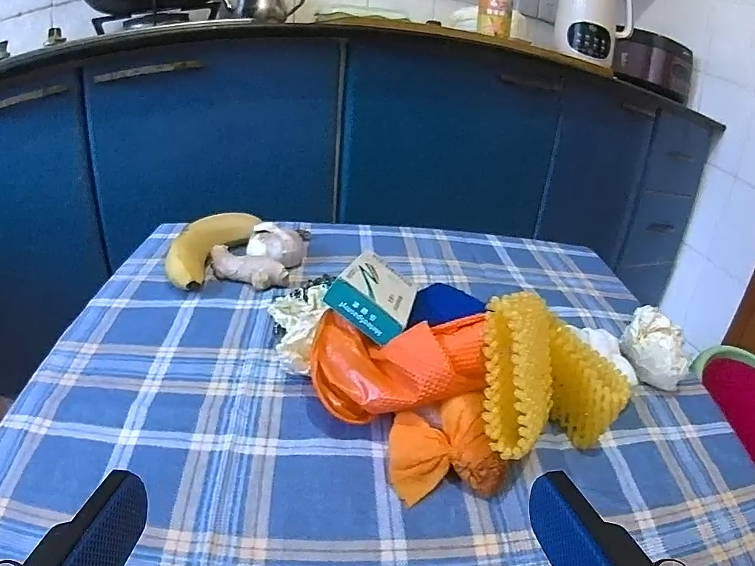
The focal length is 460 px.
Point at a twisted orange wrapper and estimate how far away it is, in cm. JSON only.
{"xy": [424, 452], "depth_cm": 23.3}
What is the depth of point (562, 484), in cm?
9.8
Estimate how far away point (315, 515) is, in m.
0.219
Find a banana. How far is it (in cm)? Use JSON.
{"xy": [186, 261], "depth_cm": 38.1}
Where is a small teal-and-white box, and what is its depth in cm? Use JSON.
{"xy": [367, 295], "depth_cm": 26.4}
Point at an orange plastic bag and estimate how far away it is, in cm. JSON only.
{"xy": [428, 365], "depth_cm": 24.0}
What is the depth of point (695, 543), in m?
0.193
